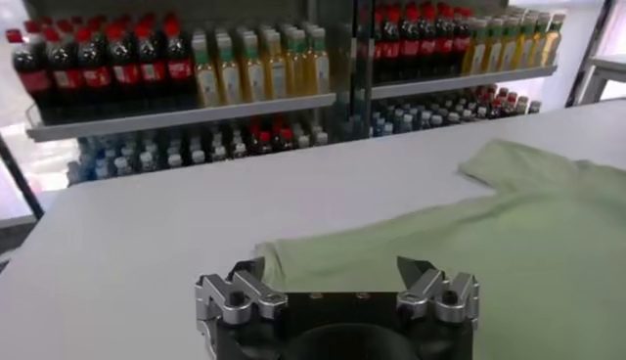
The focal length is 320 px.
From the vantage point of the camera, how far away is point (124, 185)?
0.477 m

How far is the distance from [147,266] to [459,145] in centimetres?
52.0

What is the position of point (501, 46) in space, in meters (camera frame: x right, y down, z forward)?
(0.720, -0.531, 1.224)

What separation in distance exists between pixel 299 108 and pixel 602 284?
2.968 ft

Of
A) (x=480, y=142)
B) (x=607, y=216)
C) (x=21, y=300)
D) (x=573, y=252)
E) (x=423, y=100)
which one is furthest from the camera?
(x=423, y=100)

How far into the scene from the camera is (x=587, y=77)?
49.93 inches

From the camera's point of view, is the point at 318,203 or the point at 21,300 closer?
the point at 21,300

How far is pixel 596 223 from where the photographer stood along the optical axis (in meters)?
0.389

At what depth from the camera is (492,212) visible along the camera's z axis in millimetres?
410

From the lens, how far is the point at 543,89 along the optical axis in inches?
77.90

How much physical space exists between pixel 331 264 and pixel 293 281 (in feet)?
0.144

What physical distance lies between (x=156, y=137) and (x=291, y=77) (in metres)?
0.534

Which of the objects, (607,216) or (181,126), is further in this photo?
(181,126)

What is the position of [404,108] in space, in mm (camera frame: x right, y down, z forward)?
(379, -321, 1340)

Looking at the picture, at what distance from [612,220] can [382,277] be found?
12.23 inches

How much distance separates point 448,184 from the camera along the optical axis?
1.534 ft

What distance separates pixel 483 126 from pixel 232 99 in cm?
71.5

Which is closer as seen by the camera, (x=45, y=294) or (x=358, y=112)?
(x=45, y=294)

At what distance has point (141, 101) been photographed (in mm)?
948

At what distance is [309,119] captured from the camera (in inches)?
50.97

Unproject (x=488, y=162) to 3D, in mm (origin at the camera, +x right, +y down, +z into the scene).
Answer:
(284, -36, 520)

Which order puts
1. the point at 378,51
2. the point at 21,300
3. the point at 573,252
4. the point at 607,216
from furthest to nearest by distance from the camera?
the point at 378,51 → the point at 607,216 → the point at 573,252 → the point at 21,300

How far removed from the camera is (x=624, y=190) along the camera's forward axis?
45.0 centimetres
